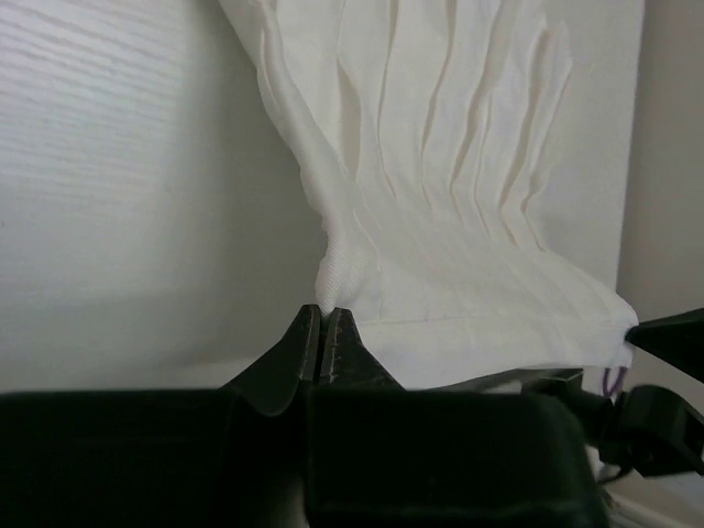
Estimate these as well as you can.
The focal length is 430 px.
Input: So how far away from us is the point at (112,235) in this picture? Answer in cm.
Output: approximately 18.3 cm
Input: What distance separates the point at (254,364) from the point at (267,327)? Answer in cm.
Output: approximately 15.0 cm
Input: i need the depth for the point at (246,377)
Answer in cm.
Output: approximately 8.6 cm
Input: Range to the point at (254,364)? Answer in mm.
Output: approximately 94 mm
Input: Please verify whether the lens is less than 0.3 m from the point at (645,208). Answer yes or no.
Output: no
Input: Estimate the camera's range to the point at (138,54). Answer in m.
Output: approximately 0.181 m
